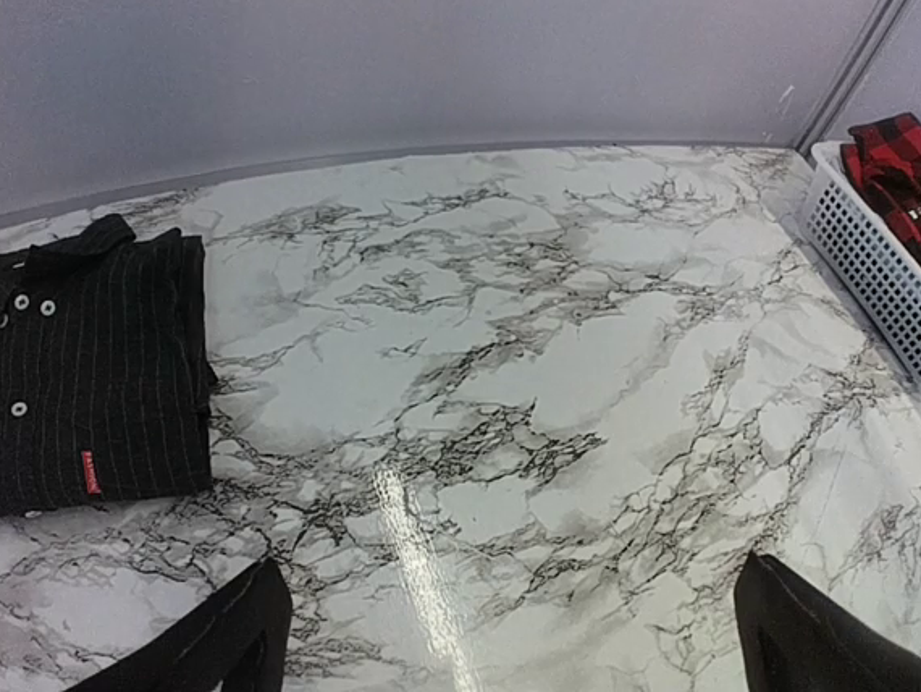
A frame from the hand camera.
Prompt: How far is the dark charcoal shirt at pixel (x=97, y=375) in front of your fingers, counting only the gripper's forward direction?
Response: Approximately 17.3 cm.

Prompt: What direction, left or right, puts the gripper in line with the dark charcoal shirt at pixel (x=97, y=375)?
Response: Left.

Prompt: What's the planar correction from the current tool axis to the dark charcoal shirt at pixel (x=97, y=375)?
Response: Left: 26.2 cm, down: 6.4 cm.

